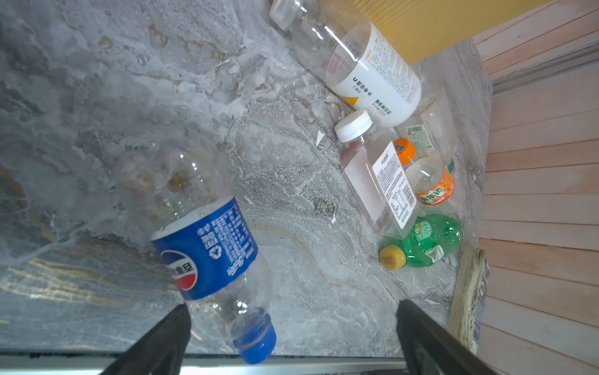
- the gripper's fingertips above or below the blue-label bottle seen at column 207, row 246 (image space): below
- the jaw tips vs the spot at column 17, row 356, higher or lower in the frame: higher
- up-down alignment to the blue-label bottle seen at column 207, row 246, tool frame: 7 millimeters up
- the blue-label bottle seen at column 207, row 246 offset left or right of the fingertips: 50 millimeters to the left
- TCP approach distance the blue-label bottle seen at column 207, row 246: 33 millimeters
